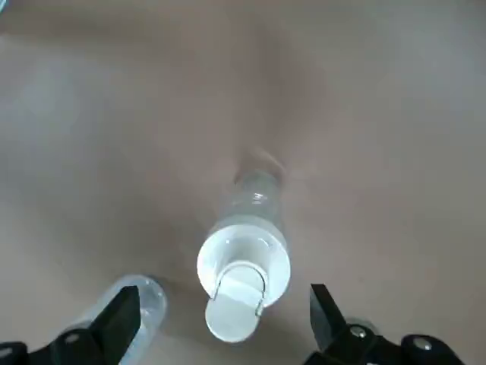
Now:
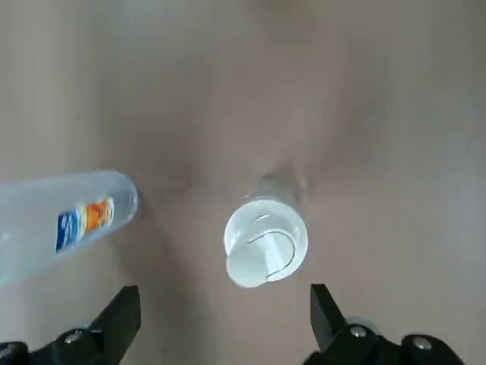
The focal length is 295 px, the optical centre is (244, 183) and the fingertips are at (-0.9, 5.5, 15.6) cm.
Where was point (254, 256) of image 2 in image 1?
[229, 305]
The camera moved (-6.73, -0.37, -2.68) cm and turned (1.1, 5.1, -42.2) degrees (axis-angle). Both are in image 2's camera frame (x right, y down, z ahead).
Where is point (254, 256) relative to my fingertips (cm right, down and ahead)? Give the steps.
Same point in image 1: (229, 305)
Lens distortion: small
Without the rotation = (229, 305) rotated by (-1.1, -5.1, 42.2) degrees = (122, 261)
Shift in x = 122 - 254 = -132 px
Pixels from centre = 122 - 244 = -122 px
Depth = (focal length * move right - pixels from centre * move ahead) / shift = (295 * (-6.73) - (-122) * (-2.68)) / (-132) = (-1985.35 - 326.96) / (-132) = -2312.31 / (-132) = 17.5 cm
Right of the camera = (x - centre x) * depth / focal length = (254 - 244) * 17.5 / 295 = 0.6 cm
Down from the camera = (y - centre y) * depth / focal length = (256 - 183) * 17.5 / 295 = 4.3 cm
Offset = (right, down, depth) - fingertips = (0.6, 4.3, 17.5) - (-0.9, 5.5, 15.6) = (1.5, -1.2, 1.9) cm
Between the fingers? no
